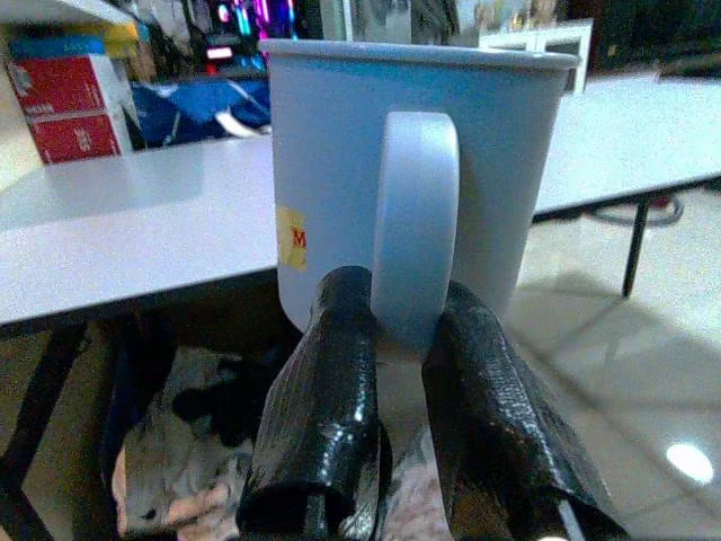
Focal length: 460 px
Give a pixel on the blue mug, and its distance along the optical axis in centimeters.
<337, 192>, 10.9 cm

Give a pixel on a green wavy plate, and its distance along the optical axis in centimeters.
green wavy plate not visible

